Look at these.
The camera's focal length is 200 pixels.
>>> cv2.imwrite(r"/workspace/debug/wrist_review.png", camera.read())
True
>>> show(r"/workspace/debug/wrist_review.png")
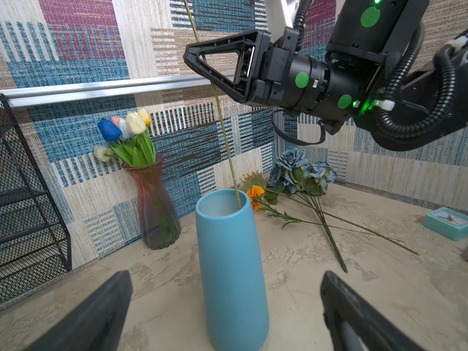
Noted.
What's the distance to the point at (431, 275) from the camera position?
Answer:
38 centimetres
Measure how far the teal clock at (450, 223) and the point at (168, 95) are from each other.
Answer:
74 centimetres
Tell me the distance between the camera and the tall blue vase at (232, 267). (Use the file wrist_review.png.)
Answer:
24 centimetres
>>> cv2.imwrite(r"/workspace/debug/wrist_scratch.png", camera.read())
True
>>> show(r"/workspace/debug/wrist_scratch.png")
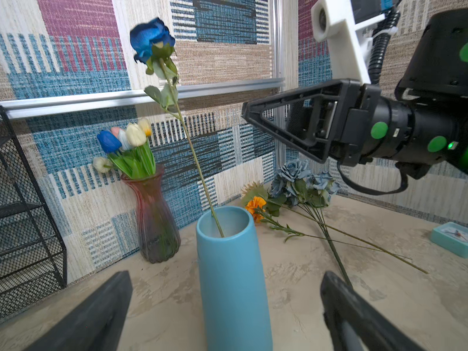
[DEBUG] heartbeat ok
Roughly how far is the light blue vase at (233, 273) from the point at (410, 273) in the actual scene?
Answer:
40 centimetres
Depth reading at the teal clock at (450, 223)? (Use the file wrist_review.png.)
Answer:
46 centimetres
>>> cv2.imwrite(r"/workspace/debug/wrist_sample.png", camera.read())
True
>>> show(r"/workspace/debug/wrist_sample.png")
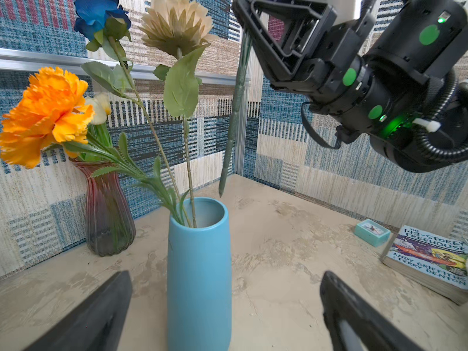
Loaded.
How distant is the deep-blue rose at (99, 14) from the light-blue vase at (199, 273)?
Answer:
33 centimetres
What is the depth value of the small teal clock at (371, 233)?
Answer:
55 centimetres
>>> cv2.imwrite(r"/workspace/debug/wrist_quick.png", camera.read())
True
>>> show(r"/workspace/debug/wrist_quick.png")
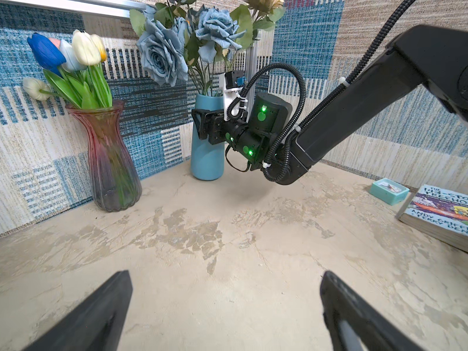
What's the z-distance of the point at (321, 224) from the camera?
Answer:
44 centimetres
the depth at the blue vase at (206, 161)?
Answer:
53 centimetres
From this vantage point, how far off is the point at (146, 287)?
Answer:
30 centimetres
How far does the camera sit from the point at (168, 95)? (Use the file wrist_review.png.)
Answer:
56 centimetres
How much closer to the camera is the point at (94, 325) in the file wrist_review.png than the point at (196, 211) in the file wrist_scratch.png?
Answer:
62 centimetres
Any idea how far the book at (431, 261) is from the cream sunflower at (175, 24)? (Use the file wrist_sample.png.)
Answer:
67 centimetres
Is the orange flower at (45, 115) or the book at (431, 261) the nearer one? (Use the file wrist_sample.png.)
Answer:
the orange flower
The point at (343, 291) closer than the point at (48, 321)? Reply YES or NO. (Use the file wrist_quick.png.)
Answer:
YES
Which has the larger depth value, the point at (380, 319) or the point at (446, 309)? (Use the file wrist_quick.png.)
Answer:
the point at (446, 309)
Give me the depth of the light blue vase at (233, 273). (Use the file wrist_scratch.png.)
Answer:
22 centimetres
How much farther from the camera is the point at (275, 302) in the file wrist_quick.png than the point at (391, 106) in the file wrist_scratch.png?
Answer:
11 centimetres
